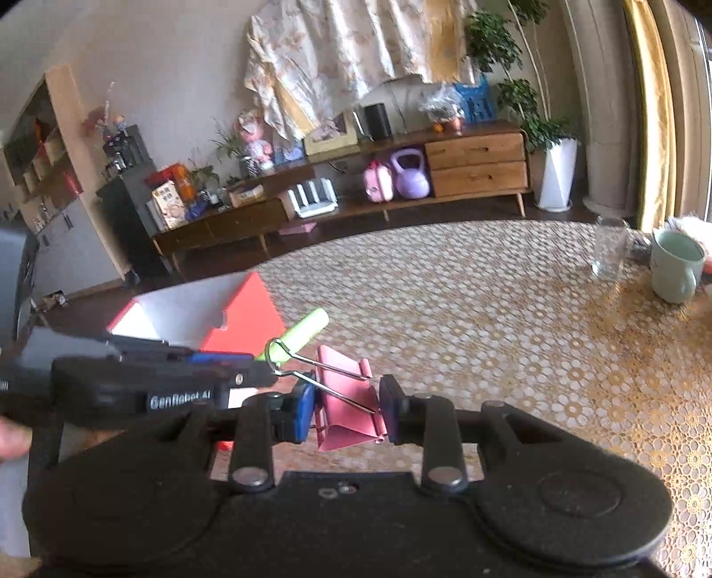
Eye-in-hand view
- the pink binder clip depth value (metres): 0.13
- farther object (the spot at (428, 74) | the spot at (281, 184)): spot at (281, 184)
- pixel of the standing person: Not found
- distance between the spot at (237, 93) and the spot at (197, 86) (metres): 0.34
